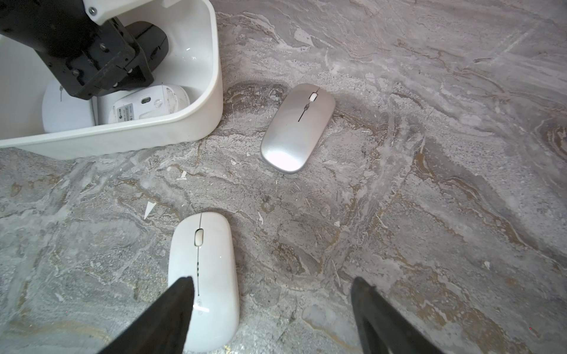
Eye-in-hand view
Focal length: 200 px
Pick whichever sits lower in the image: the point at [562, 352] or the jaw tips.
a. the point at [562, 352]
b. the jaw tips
a. the point at [562, 352]
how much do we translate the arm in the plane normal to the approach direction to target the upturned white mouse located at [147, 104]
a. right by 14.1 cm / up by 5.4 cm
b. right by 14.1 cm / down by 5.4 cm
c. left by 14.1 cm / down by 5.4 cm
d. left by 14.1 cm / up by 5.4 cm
d. left by 14.1 cm / up by 5.4 cm
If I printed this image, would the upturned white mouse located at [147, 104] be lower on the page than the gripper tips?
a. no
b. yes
a. no
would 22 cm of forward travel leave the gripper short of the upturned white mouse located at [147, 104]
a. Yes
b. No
b. No
